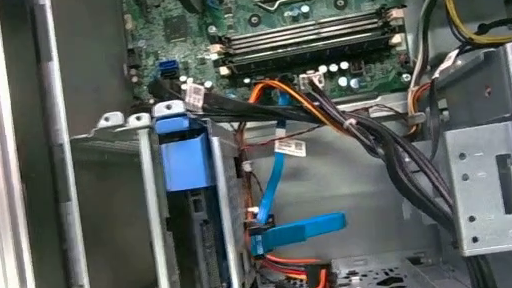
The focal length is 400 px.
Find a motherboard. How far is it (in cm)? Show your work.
Location: (232, 7)
Edges: (124, 13), (402, 9)
Apparent span = √((402 - 124)² + (13 - 9)²) = 278 px
Actual span ≈ 24.5 cm
Depth = focal length · actual span / apparent span = 400 · 24.5 / 278 = 35.3 cm
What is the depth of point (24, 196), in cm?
20.8
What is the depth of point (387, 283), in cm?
29.9
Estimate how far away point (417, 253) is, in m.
0.347
